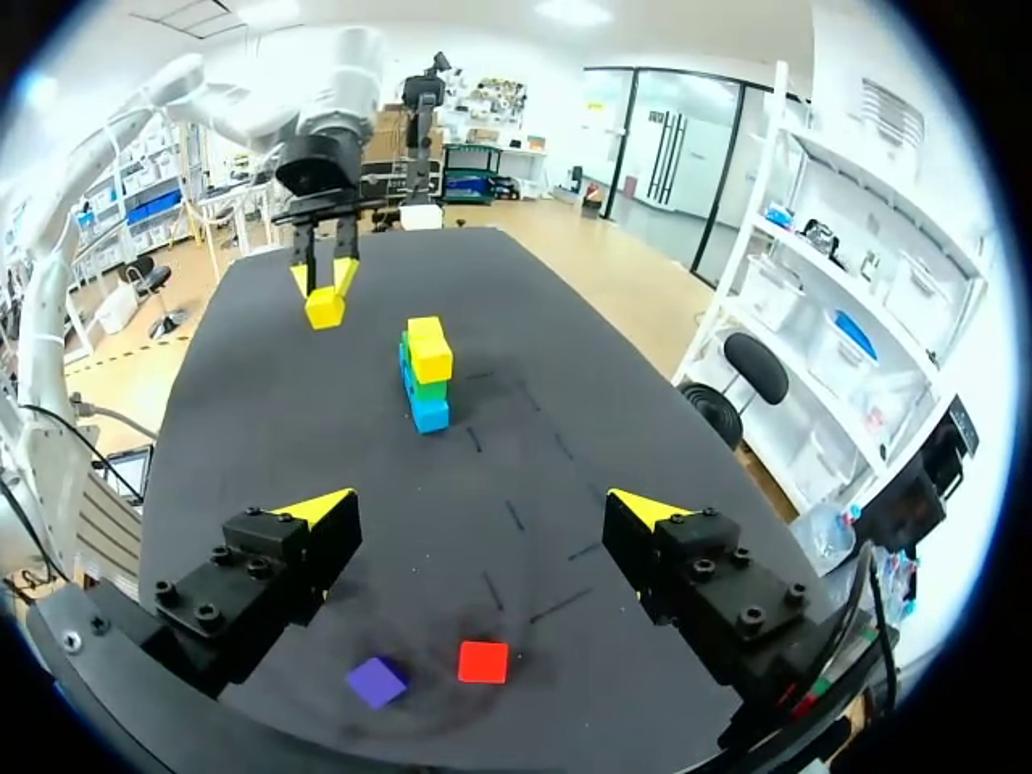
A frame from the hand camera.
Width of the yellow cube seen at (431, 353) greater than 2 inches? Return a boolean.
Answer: False
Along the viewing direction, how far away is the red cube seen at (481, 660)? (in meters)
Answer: 0.162 meters.
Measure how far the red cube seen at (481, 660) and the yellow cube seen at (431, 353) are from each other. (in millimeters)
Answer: 243 millimeters.
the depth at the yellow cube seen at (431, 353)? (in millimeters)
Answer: 290 millimeters.
